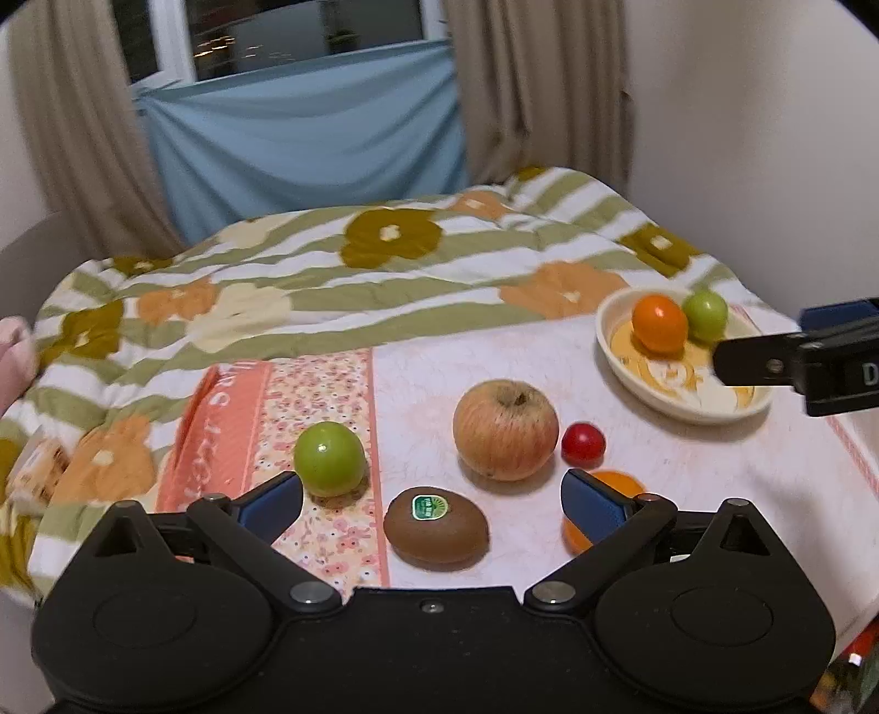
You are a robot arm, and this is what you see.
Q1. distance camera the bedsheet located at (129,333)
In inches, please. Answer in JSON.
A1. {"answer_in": 30.9}

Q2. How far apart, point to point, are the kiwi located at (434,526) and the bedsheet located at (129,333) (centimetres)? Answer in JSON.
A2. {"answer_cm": 93.8}

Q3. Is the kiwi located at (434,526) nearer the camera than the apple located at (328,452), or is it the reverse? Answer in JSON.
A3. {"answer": "kiwi"}

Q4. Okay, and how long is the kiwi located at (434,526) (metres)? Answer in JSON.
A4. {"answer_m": 0.066}

